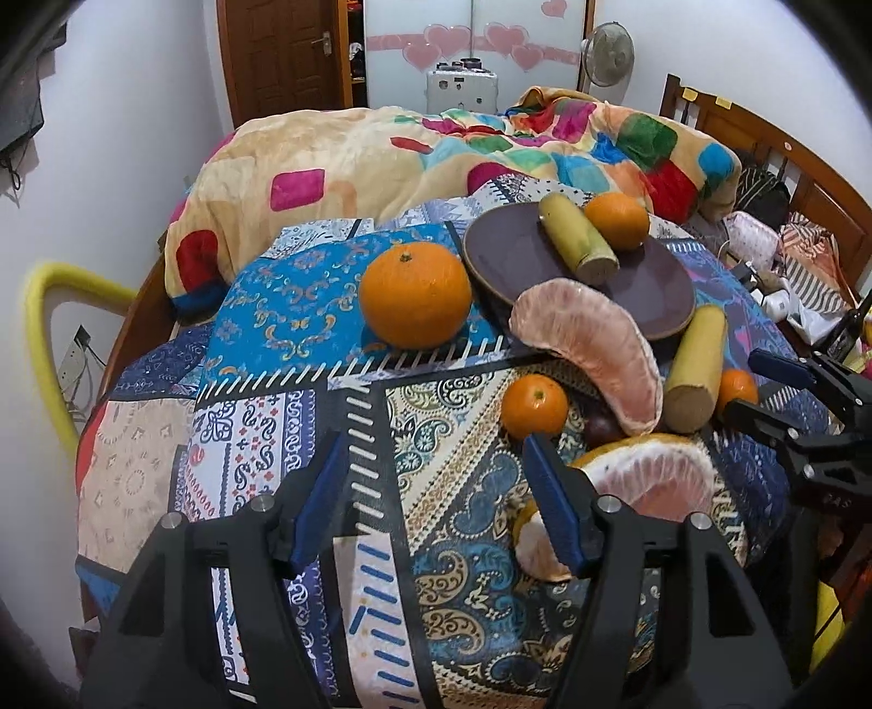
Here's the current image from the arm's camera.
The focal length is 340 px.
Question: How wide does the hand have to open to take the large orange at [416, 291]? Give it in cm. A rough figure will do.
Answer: 6 cm

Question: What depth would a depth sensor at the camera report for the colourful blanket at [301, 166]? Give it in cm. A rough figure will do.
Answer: 47 cm

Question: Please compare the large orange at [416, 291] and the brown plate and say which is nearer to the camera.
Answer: the large orange

